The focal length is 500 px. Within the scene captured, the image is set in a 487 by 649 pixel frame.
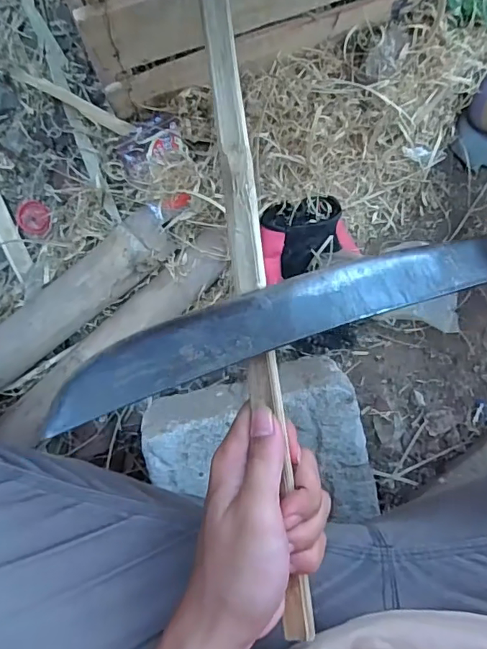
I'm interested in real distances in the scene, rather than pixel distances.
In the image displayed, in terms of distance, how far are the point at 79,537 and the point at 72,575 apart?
0.069ft

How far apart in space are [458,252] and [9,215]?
449mm

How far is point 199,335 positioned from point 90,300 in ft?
0.803

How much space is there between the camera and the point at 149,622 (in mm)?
311

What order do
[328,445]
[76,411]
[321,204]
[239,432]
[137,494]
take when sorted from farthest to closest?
[321,204] > [328,445] > [137,494] > [239,432] > [76,411]

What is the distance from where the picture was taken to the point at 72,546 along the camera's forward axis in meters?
0.303

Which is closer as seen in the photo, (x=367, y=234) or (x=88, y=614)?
(x=88, y=614)

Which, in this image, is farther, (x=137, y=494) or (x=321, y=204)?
(x=321, y=204)

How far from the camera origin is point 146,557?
319 mm

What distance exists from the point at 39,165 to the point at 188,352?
1.208 feet

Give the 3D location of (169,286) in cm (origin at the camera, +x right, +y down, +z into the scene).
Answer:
(-7.4, -3.9, 49.9)

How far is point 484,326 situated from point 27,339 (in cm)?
48.9

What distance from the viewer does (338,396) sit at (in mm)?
441

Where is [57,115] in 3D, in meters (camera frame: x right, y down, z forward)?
(-0.191, -0.215, 0.511)

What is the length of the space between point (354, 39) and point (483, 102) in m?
0.147

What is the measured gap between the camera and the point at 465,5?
471mm

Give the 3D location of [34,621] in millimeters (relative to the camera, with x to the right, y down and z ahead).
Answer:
(-119, 170, 293)

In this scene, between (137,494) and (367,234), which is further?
(367,234)

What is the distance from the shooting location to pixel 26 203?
1.733 ft

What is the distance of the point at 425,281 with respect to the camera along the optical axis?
0.295 metres

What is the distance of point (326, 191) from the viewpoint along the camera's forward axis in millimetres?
503

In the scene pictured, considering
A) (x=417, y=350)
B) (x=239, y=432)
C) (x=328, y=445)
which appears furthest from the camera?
(x=417, y=350)

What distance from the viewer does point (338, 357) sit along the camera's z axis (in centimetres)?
55.2
